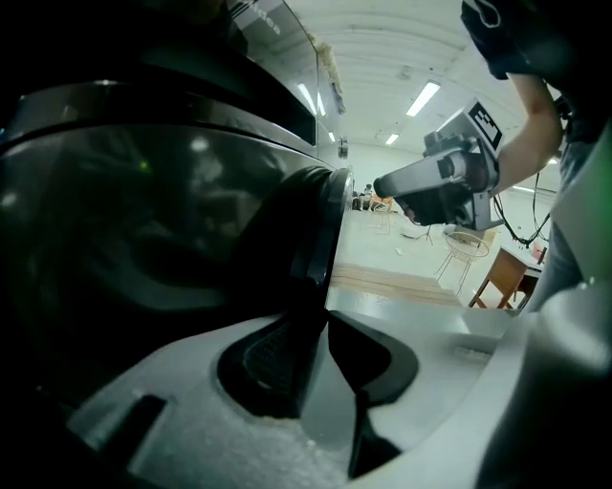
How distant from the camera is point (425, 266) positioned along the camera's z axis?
5.647 ft

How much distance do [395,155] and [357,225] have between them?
148.98 inches

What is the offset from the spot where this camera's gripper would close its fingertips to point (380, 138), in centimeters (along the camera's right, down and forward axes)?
(252.7, -378.8, 407.9)

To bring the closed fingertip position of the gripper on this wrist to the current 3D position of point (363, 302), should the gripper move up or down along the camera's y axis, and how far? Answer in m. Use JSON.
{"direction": "down", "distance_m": 0.300}

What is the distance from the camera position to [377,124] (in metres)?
3.286

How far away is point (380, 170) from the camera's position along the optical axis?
4.810m

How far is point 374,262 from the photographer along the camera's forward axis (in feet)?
5.956

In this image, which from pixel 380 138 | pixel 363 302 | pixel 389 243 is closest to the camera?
pixel 363 302

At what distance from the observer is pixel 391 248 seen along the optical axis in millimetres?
2268

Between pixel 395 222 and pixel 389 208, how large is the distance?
4.255 feet

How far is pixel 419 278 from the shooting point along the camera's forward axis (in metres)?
1.302

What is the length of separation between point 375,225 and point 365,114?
2947 mm

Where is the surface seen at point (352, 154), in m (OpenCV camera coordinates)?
(1.713, -3.531, 5.060)

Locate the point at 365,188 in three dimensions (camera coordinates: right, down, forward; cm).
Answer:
(217.7, -210.4, 514.3)

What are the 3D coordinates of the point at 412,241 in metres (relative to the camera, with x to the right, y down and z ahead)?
(2.165, -0.043, 2.647)

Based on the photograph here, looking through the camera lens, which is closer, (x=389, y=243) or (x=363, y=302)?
(x=363, y=302)

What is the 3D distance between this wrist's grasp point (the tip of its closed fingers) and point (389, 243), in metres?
2.813

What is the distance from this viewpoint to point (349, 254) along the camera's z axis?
6.463 ft

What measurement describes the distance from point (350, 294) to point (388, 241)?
2.153 meters

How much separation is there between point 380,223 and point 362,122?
304.7cm

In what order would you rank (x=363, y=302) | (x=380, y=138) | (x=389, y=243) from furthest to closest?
(x=380, y=138), (x=389, y=243), (x=363, y=302)

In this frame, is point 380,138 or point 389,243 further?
point 380,138

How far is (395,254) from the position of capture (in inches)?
81.16

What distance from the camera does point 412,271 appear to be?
1613mm

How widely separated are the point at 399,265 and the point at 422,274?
32.0cm
